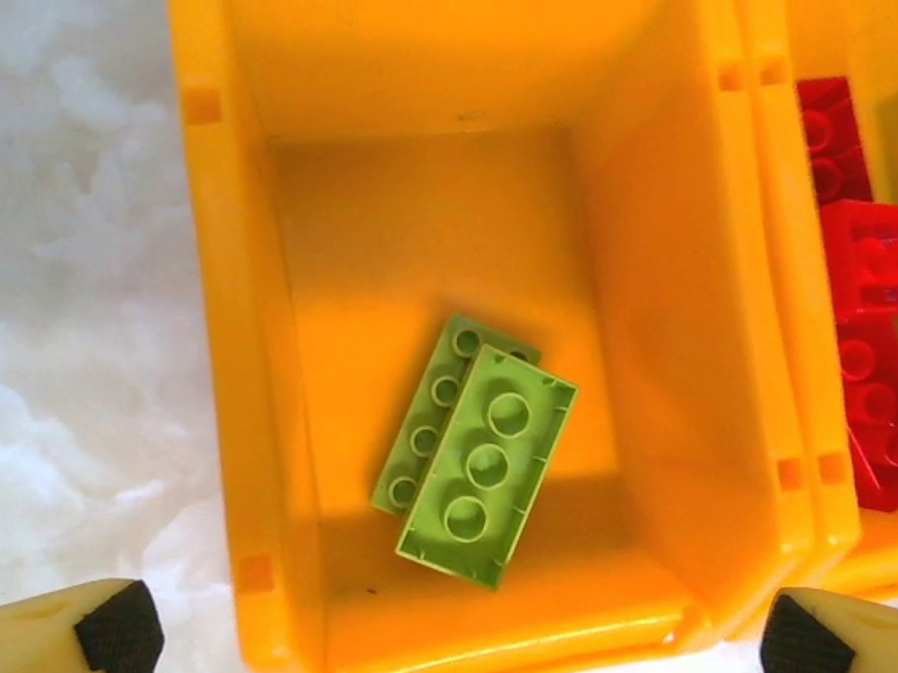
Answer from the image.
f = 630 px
Making a two-panel strip of the lime green lego at column 465, row 524 and the red lego at column 882, row 247 arranged as they are in the photo, which panel goes on the right, the red lego at column 882, row 247 or the lime green lego at column 465, row 524? -> the red lego
To check whether a tray fits between them, you run a ruler from the red lego at column 882, row 247 toward the lime green lego at column 465, row 524. Which way in the picture does it point, right or left? -> left
